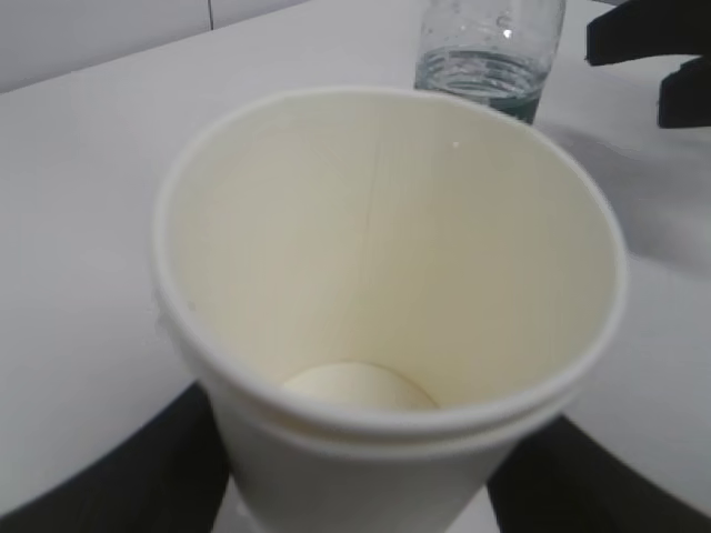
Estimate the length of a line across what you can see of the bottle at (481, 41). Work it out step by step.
True span: about 5.9 cm
Endpoints: (422, 24), (552, 63)
Span in pixels = sqrt((552 - 422)^2 + (63 - 24)^2) = 136 px
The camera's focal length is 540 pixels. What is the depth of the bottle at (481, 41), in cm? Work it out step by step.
Depth = focal length * true span / span in pixels = 540 * 5.9 / 136 = 23.4 cm
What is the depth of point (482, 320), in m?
0.13
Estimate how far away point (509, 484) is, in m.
0.10
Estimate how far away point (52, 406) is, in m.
0.19
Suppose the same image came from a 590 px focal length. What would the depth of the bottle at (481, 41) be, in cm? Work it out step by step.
Depth = focal length * true span / span in pixels = 590 * 5.9 / 136 = 25.6 cm
